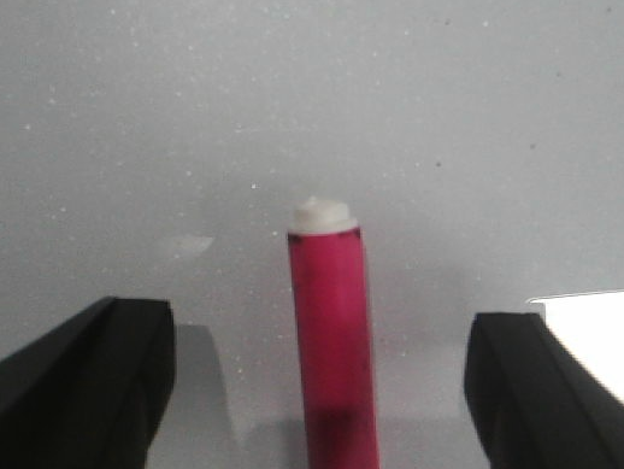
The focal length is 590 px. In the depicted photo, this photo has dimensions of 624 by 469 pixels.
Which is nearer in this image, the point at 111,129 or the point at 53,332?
the point at 53,332

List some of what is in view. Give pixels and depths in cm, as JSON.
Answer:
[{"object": "pink marker", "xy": [330, 358], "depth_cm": 12.3}]

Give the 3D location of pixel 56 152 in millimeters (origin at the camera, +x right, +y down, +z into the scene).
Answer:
(-55, -18, 130)

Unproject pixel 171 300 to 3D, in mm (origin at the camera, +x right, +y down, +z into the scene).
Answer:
(-31, 15, 132)

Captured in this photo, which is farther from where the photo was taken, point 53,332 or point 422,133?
point 422,133

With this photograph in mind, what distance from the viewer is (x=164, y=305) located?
0.109 metres

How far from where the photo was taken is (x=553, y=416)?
0.081m

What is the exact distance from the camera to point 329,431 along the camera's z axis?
0.410 feet

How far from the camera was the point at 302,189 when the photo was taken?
0.130m

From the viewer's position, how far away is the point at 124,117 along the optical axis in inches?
5.08

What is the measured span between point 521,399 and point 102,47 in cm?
10.7

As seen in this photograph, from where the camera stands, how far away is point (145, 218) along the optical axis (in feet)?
0.431

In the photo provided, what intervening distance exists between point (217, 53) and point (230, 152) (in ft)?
0.070

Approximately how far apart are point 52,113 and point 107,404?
0.240ft

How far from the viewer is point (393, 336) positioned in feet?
0.437

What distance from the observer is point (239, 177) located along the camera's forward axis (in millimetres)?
130

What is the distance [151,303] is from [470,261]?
0.225ft
